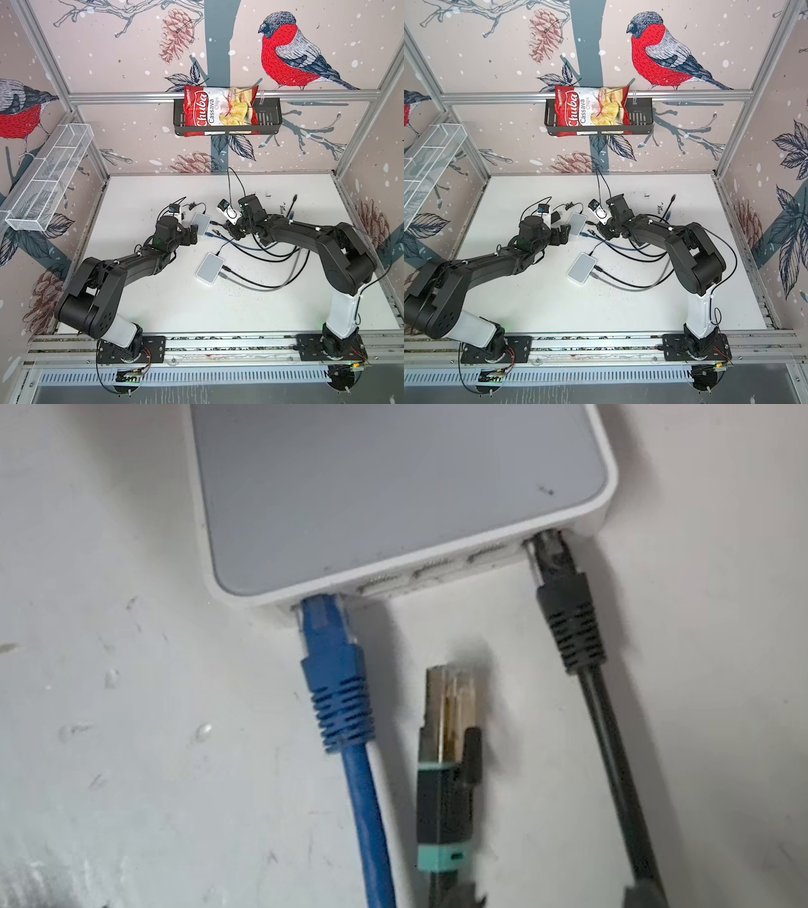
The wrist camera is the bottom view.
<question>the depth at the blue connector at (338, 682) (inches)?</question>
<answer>Approximately 6.4 in.</answer>
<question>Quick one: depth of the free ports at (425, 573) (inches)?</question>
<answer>That's 6.6 in.</answer>
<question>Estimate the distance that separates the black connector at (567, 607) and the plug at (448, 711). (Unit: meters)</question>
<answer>Close to 0.037 m.</answer>
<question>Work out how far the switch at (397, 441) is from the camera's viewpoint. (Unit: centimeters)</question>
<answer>I'd estimate 16.3 cm.</answer>
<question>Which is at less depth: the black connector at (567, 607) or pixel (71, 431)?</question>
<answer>I'd say the black connector at (567, 607).</answer>
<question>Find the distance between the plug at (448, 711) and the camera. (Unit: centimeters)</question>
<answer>Depth: 16.0 cm.</answer>
